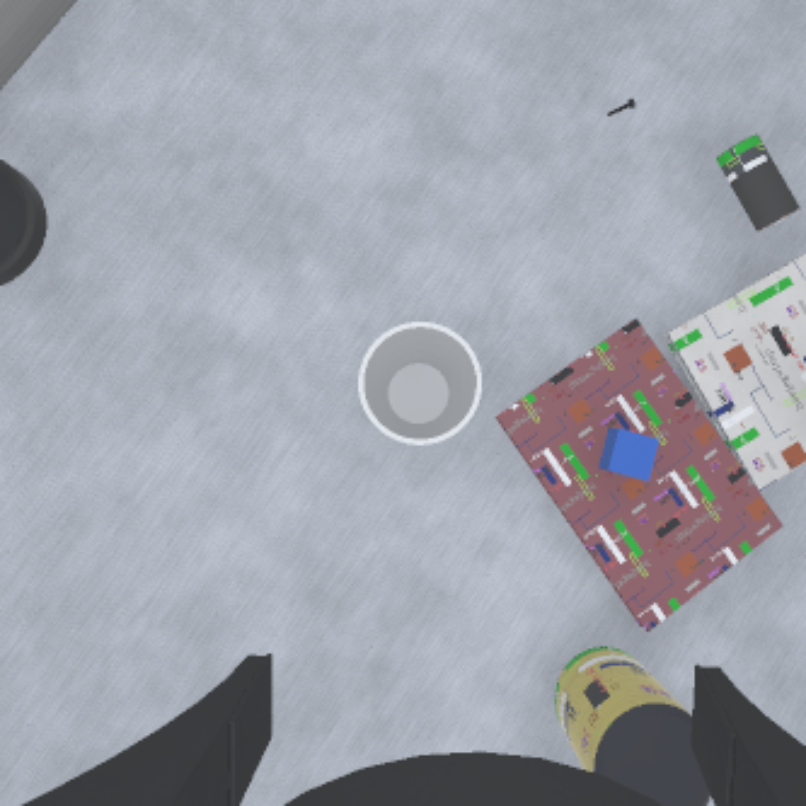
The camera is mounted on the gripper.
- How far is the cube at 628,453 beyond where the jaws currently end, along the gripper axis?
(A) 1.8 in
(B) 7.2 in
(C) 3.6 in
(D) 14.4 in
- D
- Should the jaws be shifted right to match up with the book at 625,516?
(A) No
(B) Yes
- B
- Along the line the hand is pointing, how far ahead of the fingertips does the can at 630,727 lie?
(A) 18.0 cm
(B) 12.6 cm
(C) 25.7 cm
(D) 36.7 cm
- C
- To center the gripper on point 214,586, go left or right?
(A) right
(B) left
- B
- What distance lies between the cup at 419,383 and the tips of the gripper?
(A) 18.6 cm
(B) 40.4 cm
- B
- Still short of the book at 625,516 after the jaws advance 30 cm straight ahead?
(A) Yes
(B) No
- A
